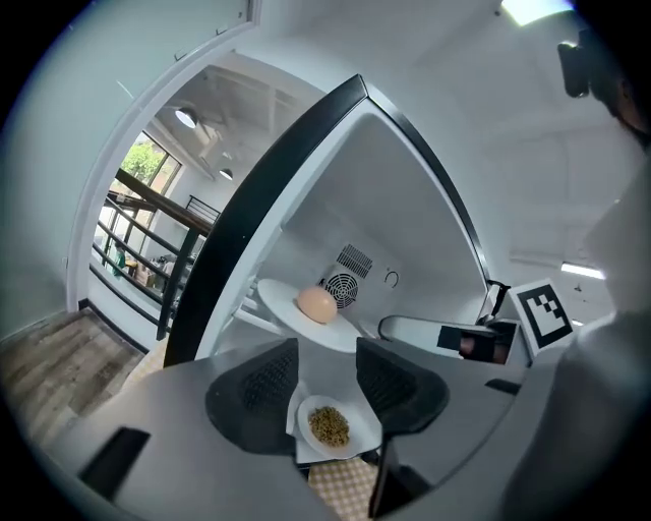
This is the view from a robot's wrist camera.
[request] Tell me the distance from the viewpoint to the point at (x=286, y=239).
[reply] 11.1 inches or so.
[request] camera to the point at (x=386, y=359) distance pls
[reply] 2.5 inches.
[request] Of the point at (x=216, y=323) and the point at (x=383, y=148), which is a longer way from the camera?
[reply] My answer is the point at (x=383, y=148).
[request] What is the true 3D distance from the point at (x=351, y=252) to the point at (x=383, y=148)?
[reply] Estimated: 9.2 inches.
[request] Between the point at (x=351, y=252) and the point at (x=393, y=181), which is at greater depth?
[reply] The point at (x=351, y=252) is the farther one.
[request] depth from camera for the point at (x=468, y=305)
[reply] It's 9.4 inches away.
